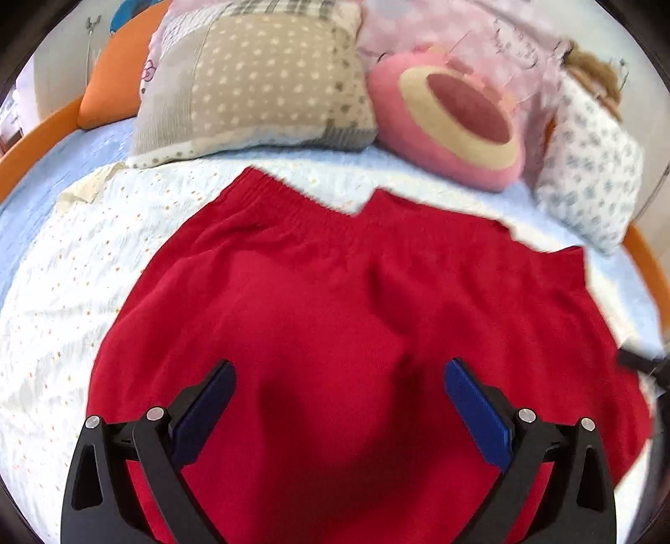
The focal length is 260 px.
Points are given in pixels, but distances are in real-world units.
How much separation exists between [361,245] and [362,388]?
11.1 cm

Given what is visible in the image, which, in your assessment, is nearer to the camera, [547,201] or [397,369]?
[397,369]

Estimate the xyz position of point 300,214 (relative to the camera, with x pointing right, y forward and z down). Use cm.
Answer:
(-3.1, 21.0, -6.4)

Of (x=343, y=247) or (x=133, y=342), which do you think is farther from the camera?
(x=343, y=247)

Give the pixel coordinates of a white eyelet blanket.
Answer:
(71,293)

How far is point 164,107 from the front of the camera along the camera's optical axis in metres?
0.24

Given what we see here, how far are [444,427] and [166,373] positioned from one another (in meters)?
0.16

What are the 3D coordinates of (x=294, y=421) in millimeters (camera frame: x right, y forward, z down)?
(-22, 118, 68)

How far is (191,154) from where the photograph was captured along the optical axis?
289 millimetres

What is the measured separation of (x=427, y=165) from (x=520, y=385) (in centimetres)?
36.8

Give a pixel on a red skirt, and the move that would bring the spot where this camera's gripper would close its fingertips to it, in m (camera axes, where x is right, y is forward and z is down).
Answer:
[335, 301], offset (-0.001, 0.032, -0.027)

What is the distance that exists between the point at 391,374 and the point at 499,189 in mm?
448

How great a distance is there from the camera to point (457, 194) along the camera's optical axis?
0.32 m

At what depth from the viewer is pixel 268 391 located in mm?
125

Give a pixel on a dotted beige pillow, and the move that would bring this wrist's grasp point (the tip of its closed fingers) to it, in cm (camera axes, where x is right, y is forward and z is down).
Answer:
(251, 84), offset (-11.4, 11.7, -30.8)

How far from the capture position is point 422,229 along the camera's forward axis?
8.29 inches

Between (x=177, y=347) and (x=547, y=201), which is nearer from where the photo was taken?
(x=177, y=347)

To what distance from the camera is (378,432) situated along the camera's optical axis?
11.8 cm

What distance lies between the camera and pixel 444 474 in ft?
0.34

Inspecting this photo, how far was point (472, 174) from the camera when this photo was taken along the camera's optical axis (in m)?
0.36
